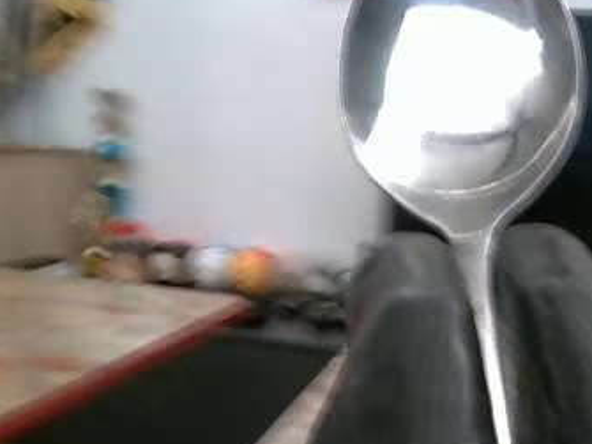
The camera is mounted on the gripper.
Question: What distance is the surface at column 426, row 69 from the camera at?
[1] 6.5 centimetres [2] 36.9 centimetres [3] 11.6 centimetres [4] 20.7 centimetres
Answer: 3

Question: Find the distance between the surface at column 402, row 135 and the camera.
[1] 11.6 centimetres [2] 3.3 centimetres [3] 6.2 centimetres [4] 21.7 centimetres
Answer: 1

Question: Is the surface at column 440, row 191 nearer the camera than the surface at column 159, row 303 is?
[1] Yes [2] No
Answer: 1

